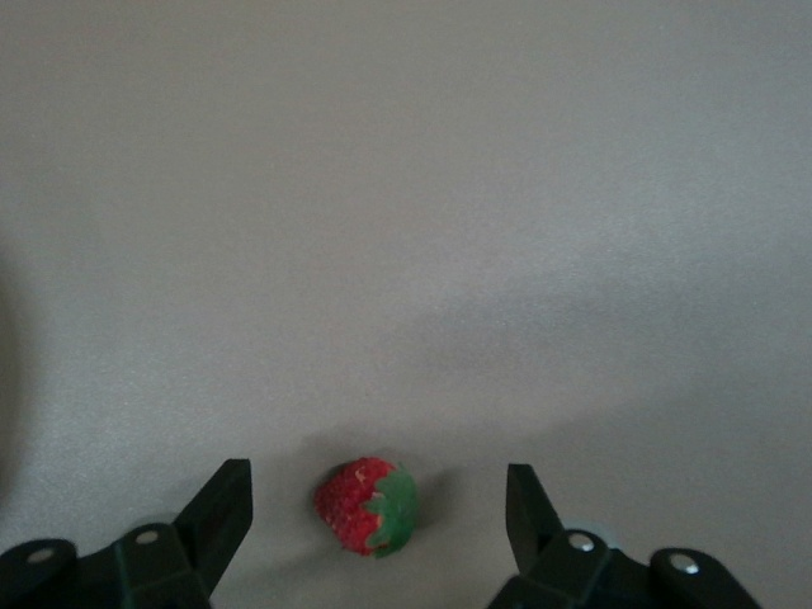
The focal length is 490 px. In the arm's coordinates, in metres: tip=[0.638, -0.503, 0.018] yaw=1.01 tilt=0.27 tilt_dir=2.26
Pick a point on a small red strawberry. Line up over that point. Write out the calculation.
Small red strawberry: pixel (366, 505)
Where the gripper would land: (379, 494)
Offset right in the image ≈ -0.004 m
Offset up in the image ≈ -0.003 m
Image right, in the arm's axes = (cos(yaw), sin(yaw)) = (cos(1.01), sin(1.01)) = (0.532, 0.847)
Image up, in the arm's axes = (-sin(yaw), cos(yaw)) = (-0.847, 0.532)
Move = offset right × image right + offset up × image up = -0.004 × (0.532, 0.847) + (-0.003) × (-0.847, 0.532) = (0.000, -0.005) m
Goal = tip + move = (0.638, -0.503) + (0.000, -0.005) = (0.638, -0.508) m
Distance to move = √(0.000² + (-0.005)²) = 0.005 m
Already lined up (within 0.02 m)? 0.005 < 0.02, so yes
